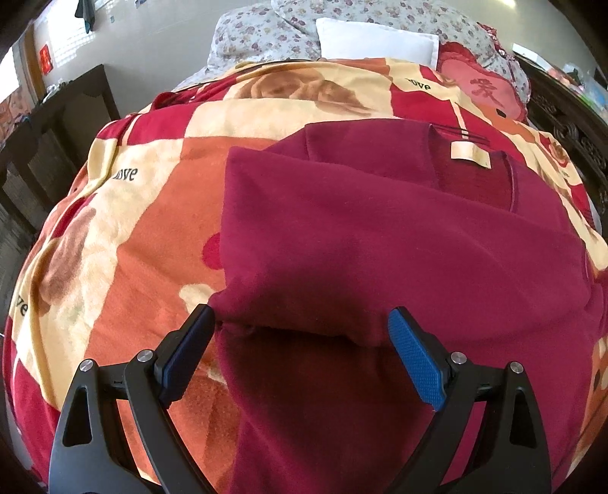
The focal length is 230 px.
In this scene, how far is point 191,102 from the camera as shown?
0.300 m

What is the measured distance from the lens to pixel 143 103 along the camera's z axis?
102.9 cm

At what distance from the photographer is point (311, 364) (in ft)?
0.363

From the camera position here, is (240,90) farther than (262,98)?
Yes

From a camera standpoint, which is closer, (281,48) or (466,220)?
(466,220)

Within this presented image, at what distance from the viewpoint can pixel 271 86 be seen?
27.4 centimetres

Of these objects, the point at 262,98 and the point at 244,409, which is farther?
the point at 262,98

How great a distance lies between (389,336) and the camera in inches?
4.08

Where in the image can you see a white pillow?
(376, 38)

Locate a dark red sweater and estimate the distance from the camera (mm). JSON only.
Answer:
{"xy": [380, 243], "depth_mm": 126}

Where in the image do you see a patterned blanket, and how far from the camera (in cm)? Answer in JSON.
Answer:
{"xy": [125, 243], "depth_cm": 16.4}

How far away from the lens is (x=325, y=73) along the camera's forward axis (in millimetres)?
287

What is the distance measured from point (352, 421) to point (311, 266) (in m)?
0.085

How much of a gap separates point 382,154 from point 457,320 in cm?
14.0

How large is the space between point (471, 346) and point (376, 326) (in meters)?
0.066

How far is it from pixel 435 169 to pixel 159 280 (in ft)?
0.805

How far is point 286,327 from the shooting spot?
0.117 m

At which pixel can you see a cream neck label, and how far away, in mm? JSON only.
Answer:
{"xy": [469, 153], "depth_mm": 165}

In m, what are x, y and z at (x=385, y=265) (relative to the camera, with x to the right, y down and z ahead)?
(0.046, 0.009, 0.122)

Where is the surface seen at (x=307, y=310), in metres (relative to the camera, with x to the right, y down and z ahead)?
(0.003, 0.031, 0.116)

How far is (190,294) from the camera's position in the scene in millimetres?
153
